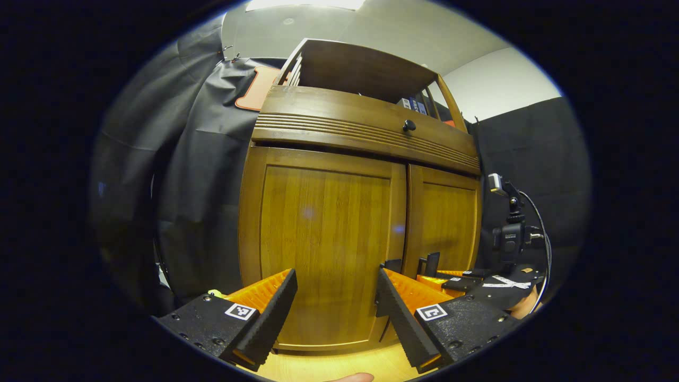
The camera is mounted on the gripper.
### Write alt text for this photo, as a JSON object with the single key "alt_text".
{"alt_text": "Fisheye view of a gripper with black and orange fingers in front of a wooden cabinet, with black sheeting on both sides."}

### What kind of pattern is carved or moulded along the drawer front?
Horizontal parallel grooves

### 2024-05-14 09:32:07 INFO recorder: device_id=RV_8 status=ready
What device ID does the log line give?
RV_8

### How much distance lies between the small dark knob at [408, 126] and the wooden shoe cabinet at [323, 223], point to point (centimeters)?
Somewhere around 25.2 centimetres.

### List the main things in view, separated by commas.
wooden cabinet, gripper fingers, square markers, black sheeting, cable

